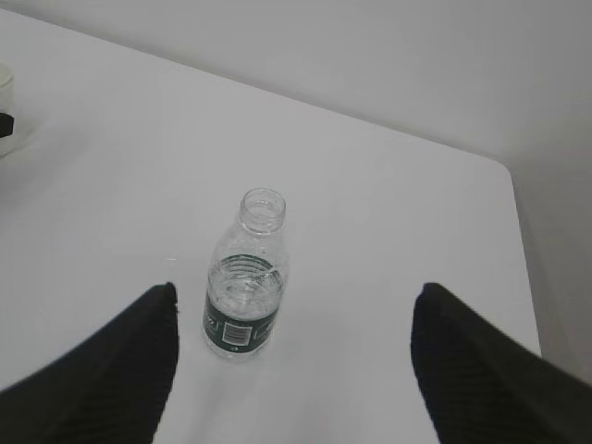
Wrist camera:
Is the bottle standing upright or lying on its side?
Standing upright
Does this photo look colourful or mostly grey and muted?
Mostly grey and muted
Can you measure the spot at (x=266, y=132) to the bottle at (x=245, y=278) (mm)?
340 millimeters
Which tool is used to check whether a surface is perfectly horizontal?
A spirit level
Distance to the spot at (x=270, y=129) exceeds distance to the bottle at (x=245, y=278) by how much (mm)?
313 millimeters
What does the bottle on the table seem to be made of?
It seems to be made of clear plastic.
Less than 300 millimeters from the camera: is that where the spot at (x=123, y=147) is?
No
